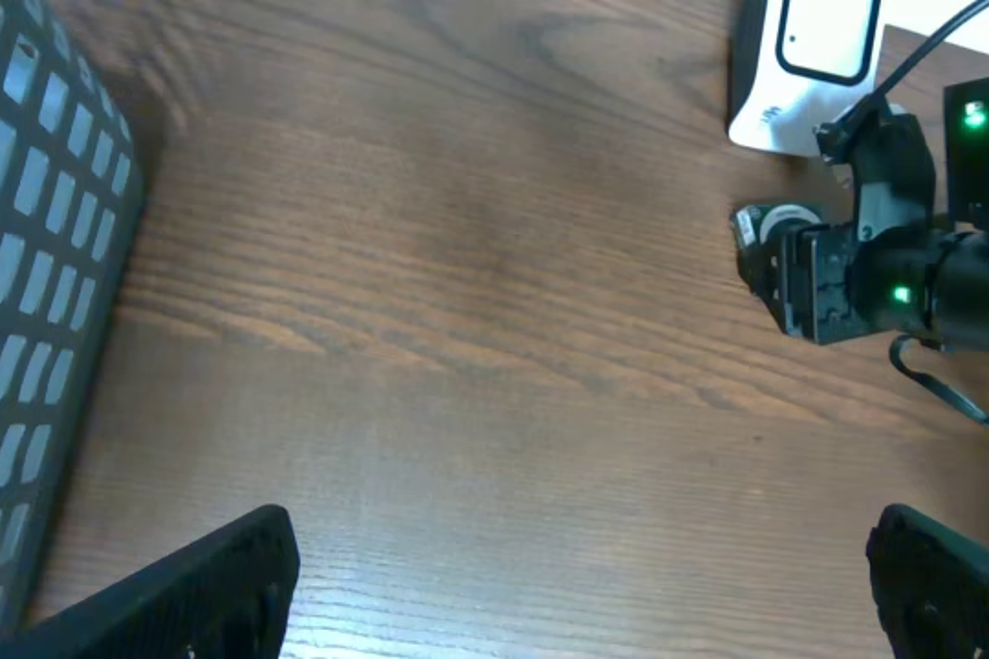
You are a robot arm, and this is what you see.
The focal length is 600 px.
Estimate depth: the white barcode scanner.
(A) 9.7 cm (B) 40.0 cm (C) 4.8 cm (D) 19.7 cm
(B) 40.0 cm
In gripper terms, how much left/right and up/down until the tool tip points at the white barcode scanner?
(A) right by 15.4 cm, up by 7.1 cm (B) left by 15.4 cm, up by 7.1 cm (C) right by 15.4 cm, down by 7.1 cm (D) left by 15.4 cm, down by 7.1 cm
(A) right by 15.4 cm, up by 7.1 cm
